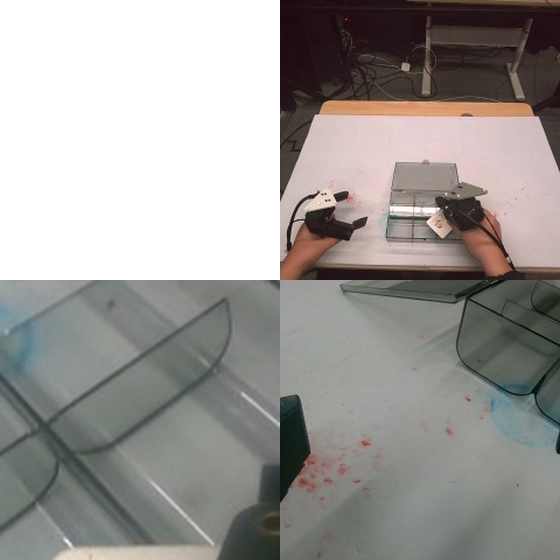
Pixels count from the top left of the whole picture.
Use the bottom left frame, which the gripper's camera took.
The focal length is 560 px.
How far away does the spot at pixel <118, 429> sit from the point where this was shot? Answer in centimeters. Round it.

17 centimeters

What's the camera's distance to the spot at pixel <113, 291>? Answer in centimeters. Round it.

20 centimeters

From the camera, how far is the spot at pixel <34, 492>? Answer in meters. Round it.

0.16 meters

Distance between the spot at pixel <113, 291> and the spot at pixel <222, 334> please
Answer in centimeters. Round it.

5 centimeters

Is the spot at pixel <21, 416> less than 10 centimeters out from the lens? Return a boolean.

false

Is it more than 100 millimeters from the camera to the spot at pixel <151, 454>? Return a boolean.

true

